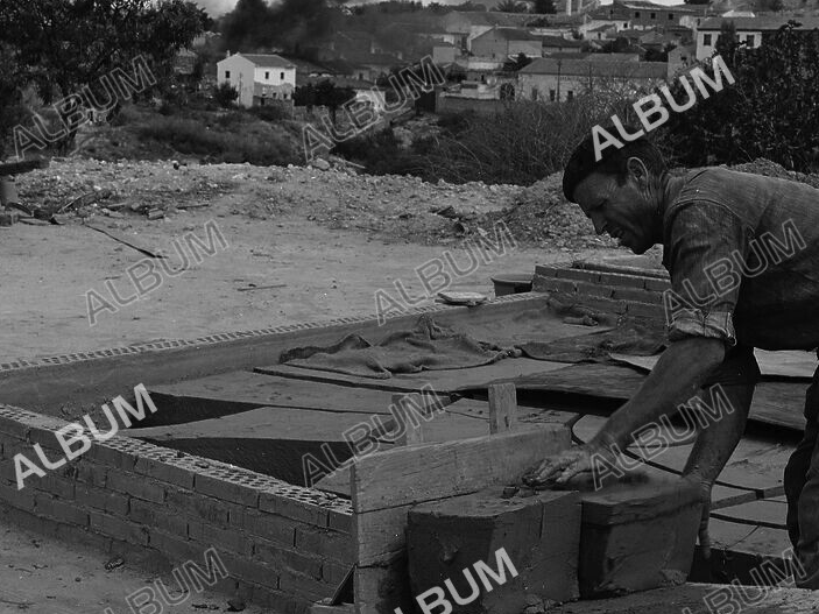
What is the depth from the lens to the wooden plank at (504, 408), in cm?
424.2
